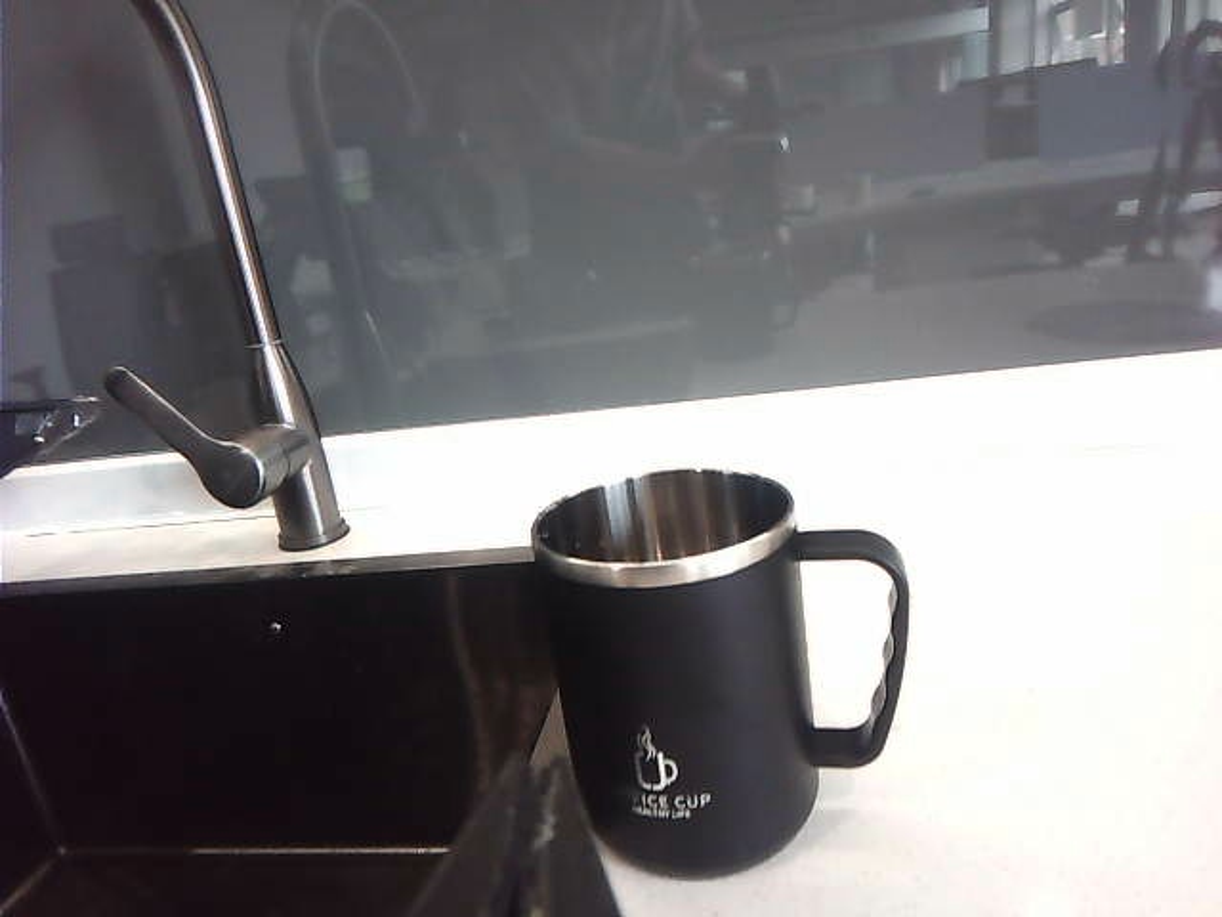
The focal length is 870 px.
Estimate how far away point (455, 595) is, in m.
0.521
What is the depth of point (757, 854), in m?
0.268
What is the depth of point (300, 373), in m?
0.660
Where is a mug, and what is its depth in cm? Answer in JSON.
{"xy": [690, 669], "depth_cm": 24.6}
